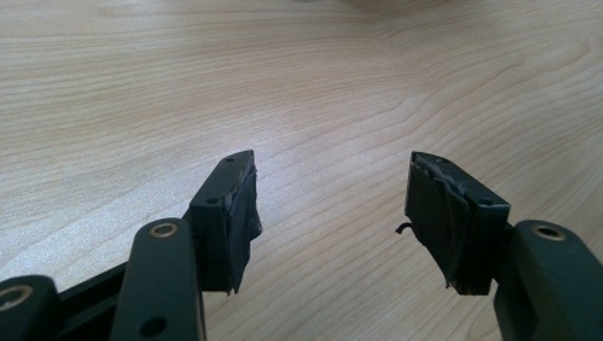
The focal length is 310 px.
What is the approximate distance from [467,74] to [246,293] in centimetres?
22.2

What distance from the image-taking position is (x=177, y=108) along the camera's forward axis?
0.479 feet

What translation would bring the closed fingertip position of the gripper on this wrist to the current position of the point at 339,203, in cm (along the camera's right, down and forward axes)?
(0.9, 1.5, 4.5)

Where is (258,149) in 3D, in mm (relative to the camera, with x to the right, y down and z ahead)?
(-21, -10, 152)

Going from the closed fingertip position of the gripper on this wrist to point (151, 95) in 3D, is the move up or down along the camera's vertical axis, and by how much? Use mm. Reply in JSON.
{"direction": "up", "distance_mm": 37}

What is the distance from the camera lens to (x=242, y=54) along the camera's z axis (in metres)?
0.170

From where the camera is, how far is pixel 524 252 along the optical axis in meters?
0.061

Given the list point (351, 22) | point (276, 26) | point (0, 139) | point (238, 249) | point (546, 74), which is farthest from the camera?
point (546, 74)

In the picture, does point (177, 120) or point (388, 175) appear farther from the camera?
point (388, 175)

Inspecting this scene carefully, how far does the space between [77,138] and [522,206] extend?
253 mm

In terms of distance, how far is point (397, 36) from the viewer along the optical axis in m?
0.223

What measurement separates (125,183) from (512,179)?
231mm

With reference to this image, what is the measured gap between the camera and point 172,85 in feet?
0.490

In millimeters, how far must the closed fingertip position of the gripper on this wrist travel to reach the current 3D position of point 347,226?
51

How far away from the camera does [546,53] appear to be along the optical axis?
0.291 meters

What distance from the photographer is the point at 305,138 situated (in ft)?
0.538

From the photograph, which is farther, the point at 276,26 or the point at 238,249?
the point at 276,26

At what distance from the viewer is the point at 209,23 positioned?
0.170 metres

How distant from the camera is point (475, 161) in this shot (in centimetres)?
20.3

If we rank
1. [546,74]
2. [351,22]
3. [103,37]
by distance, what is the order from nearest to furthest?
1. [103,37]
2. [351,22]
3. [546,74]

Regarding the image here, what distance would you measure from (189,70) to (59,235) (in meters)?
0.092

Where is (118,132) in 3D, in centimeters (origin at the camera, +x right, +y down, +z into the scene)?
(-7.9, -1.6, 13.3)

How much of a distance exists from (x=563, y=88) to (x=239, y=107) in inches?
11.73

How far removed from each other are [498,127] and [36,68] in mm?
274

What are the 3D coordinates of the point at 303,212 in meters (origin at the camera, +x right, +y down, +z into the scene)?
(0.001, 0.020, 0.148)

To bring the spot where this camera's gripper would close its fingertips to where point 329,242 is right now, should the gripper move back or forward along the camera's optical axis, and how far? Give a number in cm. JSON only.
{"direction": "forward", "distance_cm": 3.6}

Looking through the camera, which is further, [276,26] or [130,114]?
[276,26]
